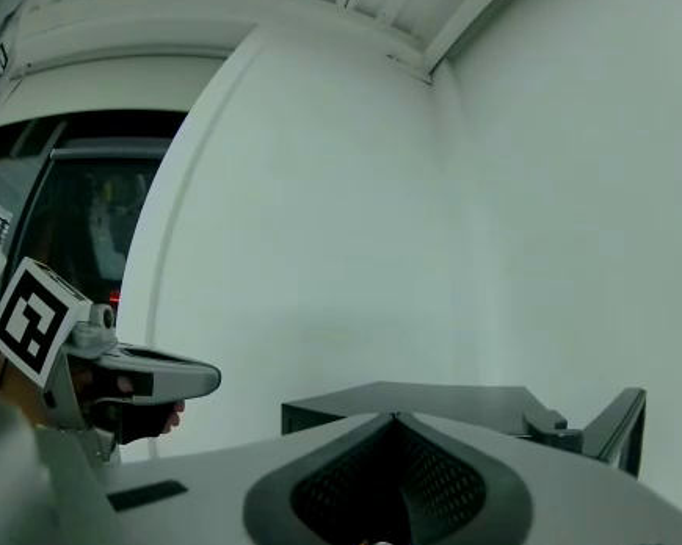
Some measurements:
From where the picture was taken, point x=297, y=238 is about 71.7 cm away.
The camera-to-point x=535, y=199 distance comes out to 54.8 cm.
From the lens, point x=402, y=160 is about 92.6 cm away.
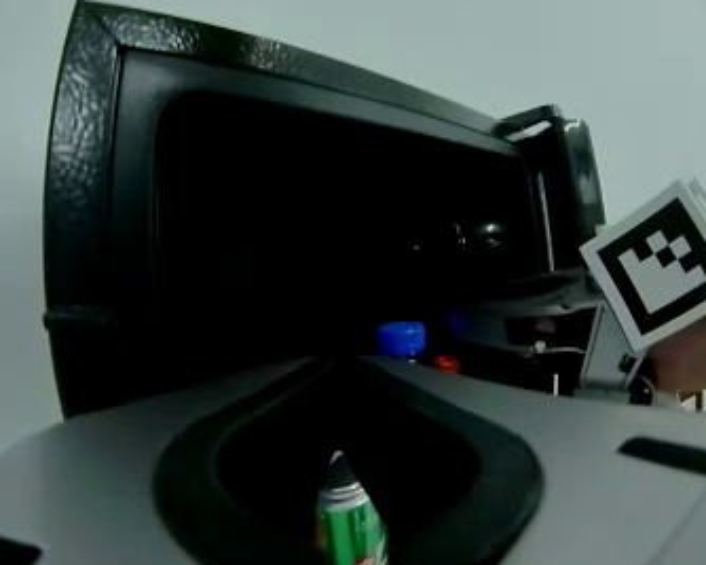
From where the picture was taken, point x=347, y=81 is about 13.6 cm away.
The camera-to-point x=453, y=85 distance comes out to 62.8 cm.
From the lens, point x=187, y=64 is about 8.8 cm away.
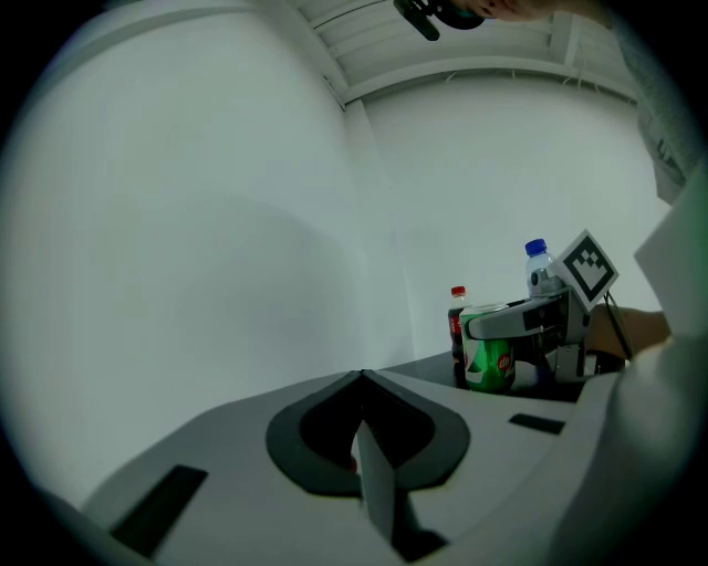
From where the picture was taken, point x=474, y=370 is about 16.6 cm away.
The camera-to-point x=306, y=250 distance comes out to 37.8 cm.
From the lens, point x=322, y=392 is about 7.7 cm away.
